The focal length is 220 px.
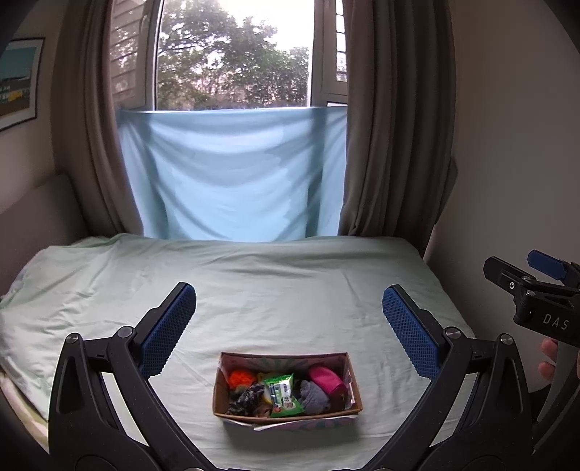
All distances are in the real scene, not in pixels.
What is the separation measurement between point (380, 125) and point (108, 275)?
4.324ft

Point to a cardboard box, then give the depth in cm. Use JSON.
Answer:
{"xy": [288, 390], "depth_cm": 38.2}

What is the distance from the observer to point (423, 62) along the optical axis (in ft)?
2.011

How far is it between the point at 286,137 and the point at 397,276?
2.482ft

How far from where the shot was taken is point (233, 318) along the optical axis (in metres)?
0.673

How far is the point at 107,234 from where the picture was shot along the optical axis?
0.890 metres

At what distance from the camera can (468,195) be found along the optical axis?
715 mm

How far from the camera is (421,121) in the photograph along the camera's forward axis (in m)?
0.772

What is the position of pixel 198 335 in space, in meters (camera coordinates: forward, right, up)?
(0.598, -0.284, -0.340)

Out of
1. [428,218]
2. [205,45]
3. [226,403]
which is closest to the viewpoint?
[226,403]

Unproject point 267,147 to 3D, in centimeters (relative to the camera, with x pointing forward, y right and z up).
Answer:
(94.2, -9.8, 34.6)

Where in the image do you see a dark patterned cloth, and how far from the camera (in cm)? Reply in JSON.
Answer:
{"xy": [247, 397], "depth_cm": 36.6}

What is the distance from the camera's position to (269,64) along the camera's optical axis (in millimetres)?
804

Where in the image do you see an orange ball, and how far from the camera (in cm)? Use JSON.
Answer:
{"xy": [240, 378], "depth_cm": 41.7}

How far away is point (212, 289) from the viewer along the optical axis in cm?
78.2

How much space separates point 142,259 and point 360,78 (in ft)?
3.986

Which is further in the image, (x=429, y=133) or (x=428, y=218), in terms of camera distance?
(x=428, y=218)

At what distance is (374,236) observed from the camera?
3.413ft

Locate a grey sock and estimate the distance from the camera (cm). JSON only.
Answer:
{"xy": [314, 397], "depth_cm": 37.1}

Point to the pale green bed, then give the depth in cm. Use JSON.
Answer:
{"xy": [254, 290], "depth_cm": 79.2}

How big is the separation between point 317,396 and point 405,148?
0.941 meters

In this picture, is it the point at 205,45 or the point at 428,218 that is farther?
the point at 428,218
